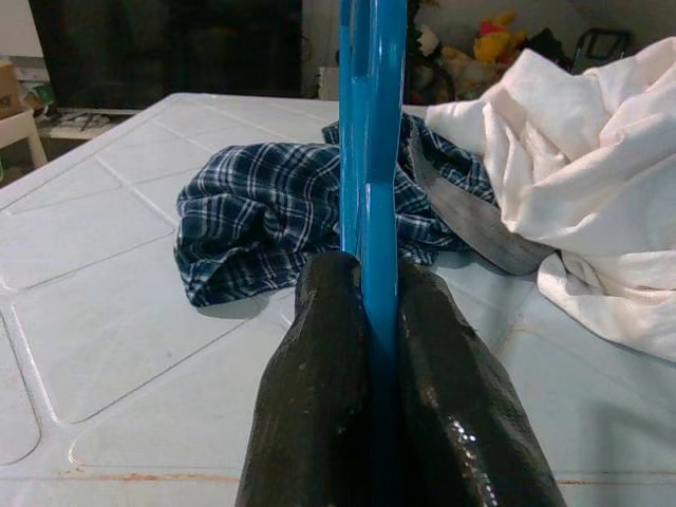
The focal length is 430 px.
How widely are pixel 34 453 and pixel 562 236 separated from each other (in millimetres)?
274

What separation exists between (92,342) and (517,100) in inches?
11.51

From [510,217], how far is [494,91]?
0.101 m

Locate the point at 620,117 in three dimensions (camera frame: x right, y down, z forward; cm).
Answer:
(15.4, -7.4, 23.3)

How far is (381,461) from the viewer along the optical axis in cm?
6.5

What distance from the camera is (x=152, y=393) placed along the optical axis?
0.609ft

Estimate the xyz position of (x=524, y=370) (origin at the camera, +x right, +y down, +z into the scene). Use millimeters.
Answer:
(93, 60, 215)

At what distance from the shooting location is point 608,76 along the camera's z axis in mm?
265

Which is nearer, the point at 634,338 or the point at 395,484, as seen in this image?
the point at 395,484

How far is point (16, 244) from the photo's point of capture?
0.285 metres

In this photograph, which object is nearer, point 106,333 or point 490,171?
point 106,333

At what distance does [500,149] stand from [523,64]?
6.0 centimetres

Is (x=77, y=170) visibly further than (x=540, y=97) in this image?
Yes

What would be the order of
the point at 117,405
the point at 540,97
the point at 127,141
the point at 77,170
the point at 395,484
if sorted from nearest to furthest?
the point at 395,484 < the point at 117,405 < the point at 540,97 < the point at 77,170 < the point at 127,141

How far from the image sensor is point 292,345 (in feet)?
0.217

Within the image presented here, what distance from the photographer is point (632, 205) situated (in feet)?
0.781

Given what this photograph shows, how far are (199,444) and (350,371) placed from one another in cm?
13.4

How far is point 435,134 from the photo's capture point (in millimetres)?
322

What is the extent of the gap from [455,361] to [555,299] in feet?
0.759

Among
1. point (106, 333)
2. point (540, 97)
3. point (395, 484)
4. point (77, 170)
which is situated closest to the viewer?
point (395, 484)

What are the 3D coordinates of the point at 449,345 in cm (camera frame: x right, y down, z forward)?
(1.6, 1.4, 6.4)

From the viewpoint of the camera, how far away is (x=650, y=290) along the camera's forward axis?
0.231 meters

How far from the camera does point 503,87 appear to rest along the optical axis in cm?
29.6
